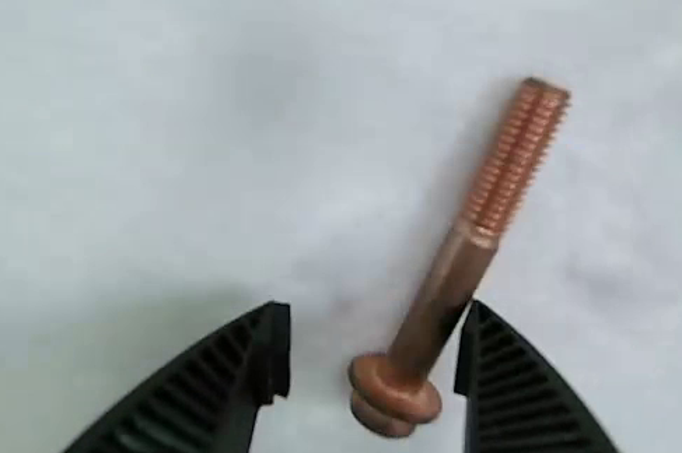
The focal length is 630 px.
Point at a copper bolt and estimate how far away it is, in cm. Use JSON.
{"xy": [460, 255], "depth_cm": 12.6}
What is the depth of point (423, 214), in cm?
12.7
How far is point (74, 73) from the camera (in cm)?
11.1
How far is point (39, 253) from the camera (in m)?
0.128
